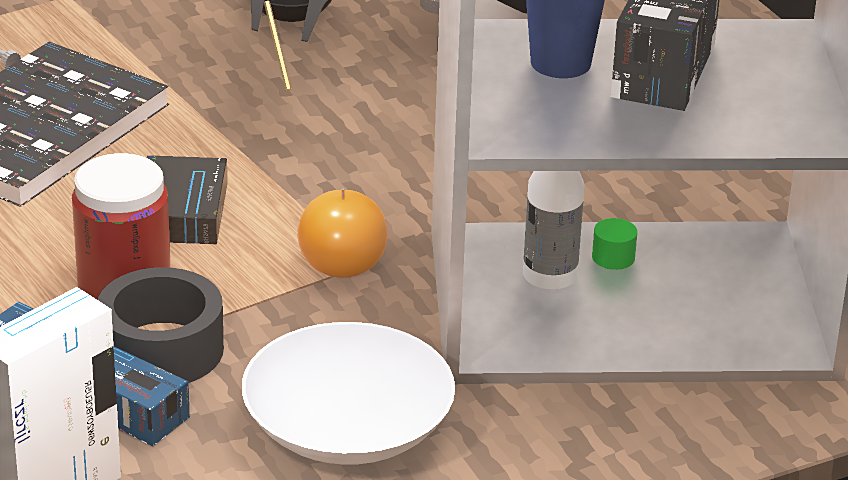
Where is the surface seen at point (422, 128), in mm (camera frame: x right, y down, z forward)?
(-1, -108, 2325)

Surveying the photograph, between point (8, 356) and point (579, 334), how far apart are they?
525 mm

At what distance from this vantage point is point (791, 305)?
6.827ft

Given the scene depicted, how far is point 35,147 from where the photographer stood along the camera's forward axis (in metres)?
2.235

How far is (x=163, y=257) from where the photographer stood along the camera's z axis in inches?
80.91

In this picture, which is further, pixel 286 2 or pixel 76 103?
pixel 286 2

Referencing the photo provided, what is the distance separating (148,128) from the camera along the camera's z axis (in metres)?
2.308

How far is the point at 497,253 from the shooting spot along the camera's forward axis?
2.134 metres

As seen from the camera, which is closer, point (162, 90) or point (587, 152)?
point (587, 152)

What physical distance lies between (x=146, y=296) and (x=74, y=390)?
242 millimetres

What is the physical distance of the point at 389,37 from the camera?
2.470 metres

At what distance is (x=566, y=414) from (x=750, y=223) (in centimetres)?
32.4

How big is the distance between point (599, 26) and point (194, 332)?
1.421ft

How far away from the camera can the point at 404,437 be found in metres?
1.924

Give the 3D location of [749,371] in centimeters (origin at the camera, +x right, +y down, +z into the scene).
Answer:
(27.1, 10.9, 200.3)

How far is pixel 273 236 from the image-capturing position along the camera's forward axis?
7.094 feet

